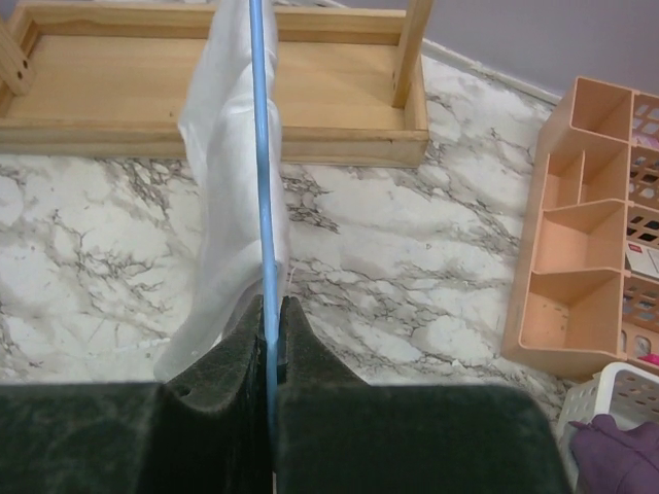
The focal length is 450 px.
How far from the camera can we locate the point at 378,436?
0.104ft

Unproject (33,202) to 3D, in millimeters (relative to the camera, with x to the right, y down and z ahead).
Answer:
(-362, -55, 517)

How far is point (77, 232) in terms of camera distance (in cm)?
50.2

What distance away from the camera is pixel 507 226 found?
0.54m

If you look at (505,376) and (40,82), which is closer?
(505,376)

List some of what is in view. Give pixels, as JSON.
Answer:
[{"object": "skirt", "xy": [222, 197]}, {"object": "blue wire", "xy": [264, 175]}]

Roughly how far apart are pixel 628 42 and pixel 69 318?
0.72 metres

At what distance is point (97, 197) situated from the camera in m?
0.53

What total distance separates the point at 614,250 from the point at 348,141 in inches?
11.54

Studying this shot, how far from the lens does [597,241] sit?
1.592 feet

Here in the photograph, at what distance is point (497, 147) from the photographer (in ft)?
1.96

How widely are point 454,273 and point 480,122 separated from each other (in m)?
0.23

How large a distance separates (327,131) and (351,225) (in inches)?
4.48

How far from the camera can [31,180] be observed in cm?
53.0

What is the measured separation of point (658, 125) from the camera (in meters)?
0.56

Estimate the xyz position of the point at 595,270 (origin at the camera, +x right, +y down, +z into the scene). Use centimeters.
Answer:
(24.7, 2.2, 43.3)

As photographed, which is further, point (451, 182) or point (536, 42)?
point (536, 42)

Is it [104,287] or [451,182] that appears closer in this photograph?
[104,287]
